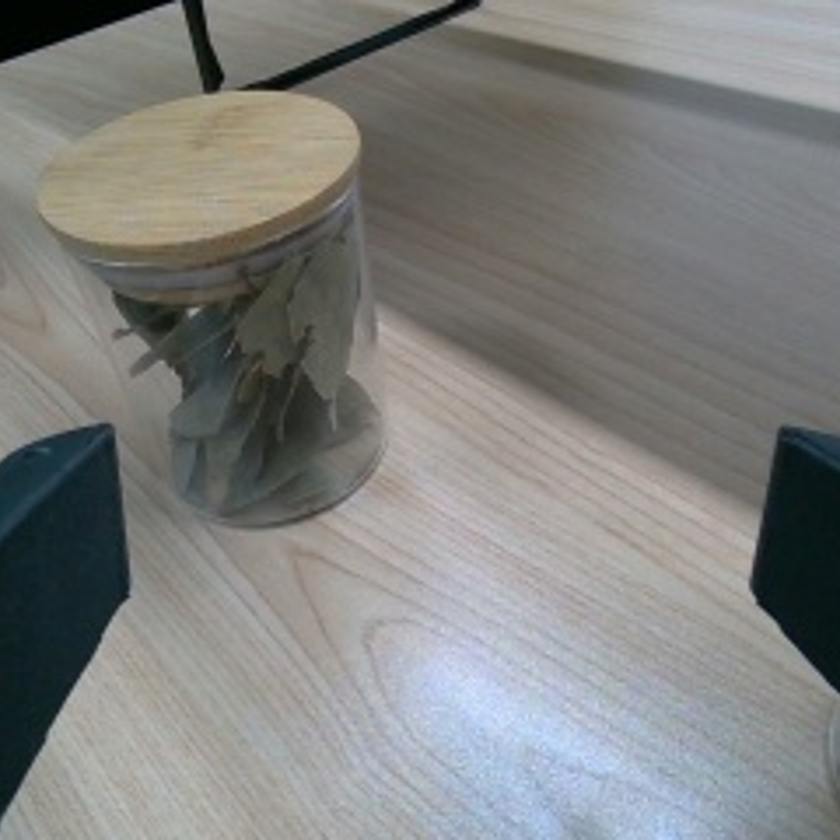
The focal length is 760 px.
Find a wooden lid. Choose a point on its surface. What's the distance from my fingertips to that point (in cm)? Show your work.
Where the fingertips would meet: at (432, 463), depth ≈ 11.2 cm
Wooden lid: at (201, 176), depth ≈ 15.0 cm
Ahead = object depth − fingertip depth = 15.0 − 11.2 = 3.8 cm
Right of the fingertips ≈ -4.3 cm
Down from the fingertips ≈ -5.4 cm
Total distance = √(ahead² + right² + down²) = √(3.8² + (-4.3)² + (-5.4)²) = 7.9 cm
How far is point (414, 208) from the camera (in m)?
0.30
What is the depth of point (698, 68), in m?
0.37
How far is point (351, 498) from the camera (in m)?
0.20
